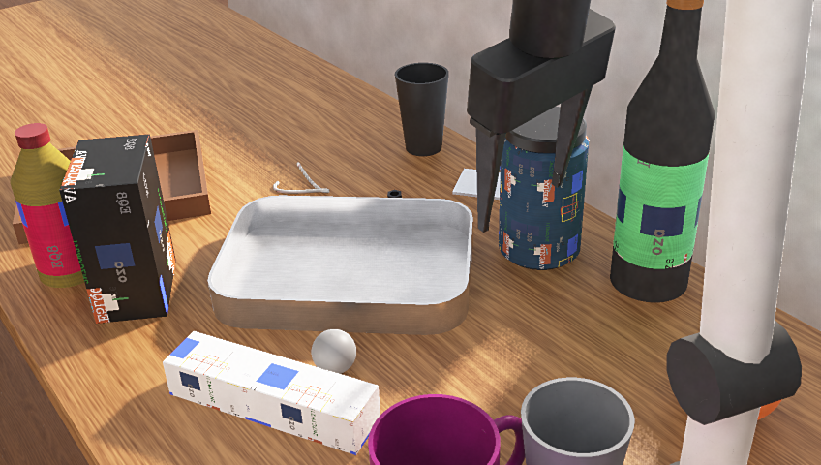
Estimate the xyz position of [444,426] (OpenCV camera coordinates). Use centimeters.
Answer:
(2.5, 14.1, 67.3)

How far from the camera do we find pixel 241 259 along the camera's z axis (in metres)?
0.978

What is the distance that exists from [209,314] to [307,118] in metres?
0.433

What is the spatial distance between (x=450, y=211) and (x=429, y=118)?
0.560ft

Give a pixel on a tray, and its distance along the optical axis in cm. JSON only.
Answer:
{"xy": [346, 265], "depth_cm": 96.1}

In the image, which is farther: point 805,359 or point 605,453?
point 805,359

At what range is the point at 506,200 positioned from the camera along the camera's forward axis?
0.922m

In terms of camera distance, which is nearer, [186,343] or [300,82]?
[186,343]

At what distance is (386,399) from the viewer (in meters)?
0.796

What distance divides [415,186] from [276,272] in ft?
0.742

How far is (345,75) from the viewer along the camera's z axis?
4.546 feet

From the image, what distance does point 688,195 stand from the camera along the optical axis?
0.836 metres

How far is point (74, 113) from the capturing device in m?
1.303

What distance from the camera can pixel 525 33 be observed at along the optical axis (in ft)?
2.281

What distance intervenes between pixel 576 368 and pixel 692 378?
0.799ft

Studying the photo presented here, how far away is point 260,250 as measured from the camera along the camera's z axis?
991mm

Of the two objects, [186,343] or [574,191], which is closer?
[186,343]

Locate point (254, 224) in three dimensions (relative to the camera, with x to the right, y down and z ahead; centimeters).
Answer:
(-17.3, -0.9, 102.5)
